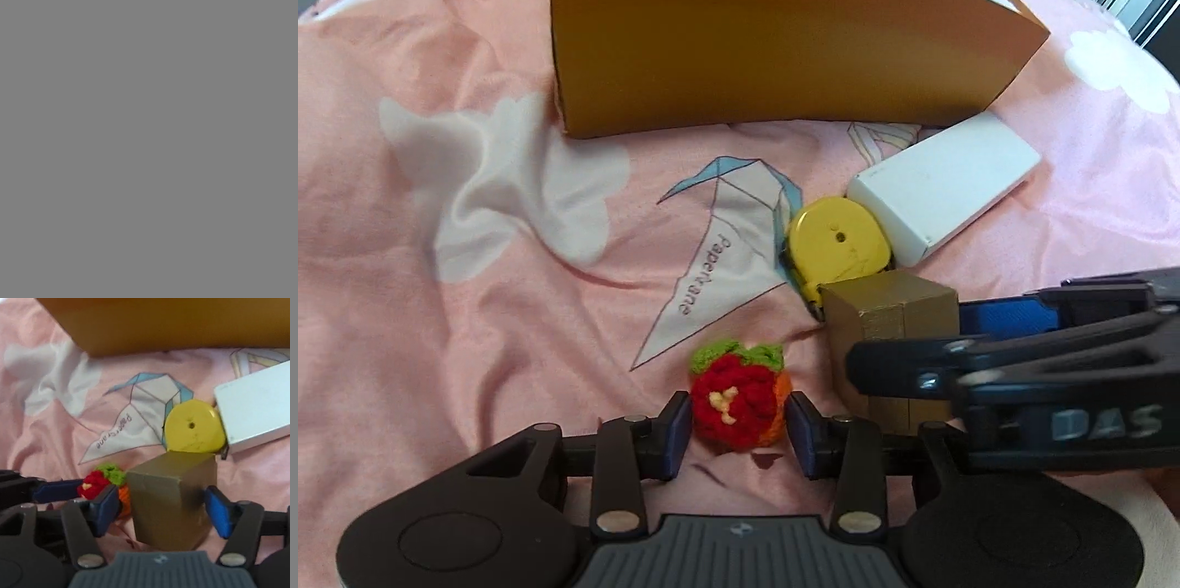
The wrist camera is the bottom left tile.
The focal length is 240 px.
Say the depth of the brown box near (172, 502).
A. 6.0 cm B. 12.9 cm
B
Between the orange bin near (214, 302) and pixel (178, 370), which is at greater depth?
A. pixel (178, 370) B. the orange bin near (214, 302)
A
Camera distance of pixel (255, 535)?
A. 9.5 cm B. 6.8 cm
B
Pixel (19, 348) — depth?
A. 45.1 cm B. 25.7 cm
B
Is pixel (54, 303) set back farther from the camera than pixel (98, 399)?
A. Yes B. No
B
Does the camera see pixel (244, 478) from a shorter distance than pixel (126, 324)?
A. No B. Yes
B
